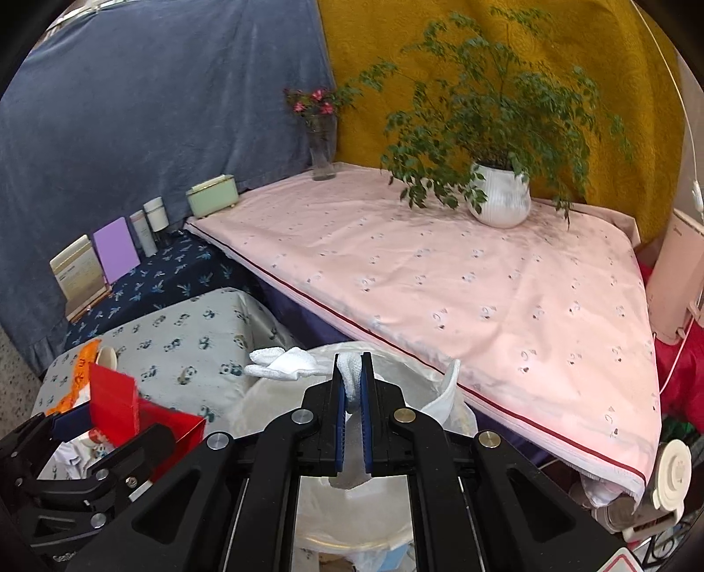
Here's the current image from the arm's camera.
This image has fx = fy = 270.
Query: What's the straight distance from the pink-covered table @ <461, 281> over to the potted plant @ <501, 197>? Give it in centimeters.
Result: 24.0 centimetres.
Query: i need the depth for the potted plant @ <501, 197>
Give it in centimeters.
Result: 47.6 centimetres.
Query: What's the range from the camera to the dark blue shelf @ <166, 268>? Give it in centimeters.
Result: 73.6 centimetres.
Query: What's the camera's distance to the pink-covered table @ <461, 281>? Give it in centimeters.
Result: 39.6 centimetres.
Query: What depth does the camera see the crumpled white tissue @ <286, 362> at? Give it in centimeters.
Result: 12.7 centimetres.
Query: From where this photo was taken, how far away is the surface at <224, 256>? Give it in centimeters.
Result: 80.4 centimetres.
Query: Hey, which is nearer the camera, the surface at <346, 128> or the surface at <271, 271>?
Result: The surface at <271, 271>.
